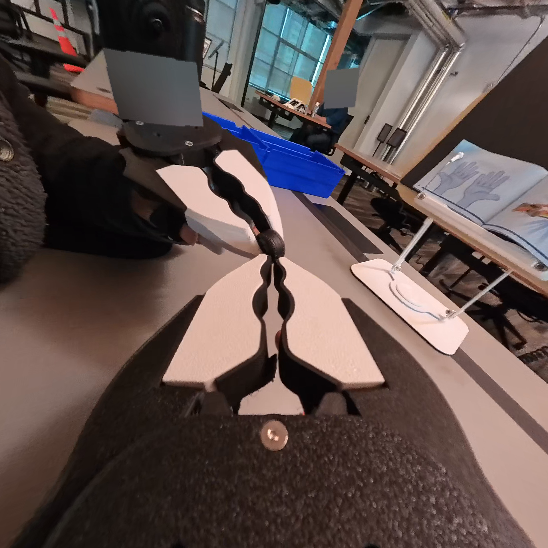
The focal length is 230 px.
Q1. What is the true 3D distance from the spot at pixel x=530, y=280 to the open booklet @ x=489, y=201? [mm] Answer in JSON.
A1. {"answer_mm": 126}

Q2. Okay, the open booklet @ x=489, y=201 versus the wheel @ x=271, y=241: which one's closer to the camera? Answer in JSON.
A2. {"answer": "wheel"}

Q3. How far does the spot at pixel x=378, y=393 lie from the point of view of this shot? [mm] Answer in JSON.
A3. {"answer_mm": 62}

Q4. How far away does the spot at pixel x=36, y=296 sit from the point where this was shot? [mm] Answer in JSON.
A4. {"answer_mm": 218}

